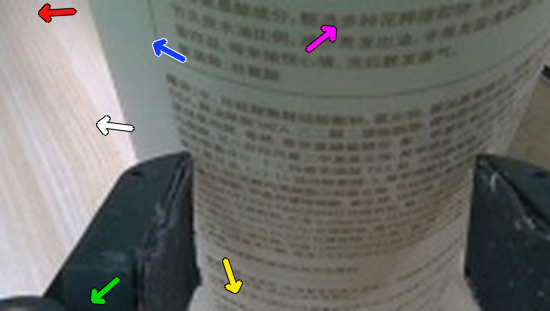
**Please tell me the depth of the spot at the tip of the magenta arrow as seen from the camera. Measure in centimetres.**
8.8 cm.

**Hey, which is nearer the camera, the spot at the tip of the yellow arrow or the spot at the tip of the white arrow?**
The spot at the tip of the yellow arrow.

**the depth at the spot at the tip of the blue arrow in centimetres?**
8.2 cm.

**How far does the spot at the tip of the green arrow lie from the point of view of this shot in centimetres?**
7.1 cm.

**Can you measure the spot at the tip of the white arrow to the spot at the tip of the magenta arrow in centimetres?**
17.9 cm.

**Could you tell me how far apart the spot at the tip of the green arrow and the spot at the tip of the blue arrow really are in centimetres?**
3.1 cm.

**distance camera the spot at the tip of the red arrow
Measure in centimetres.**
28.9 cm.

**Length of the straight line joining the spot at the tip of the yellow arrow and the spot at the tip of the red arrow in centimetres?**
19.9 cm.

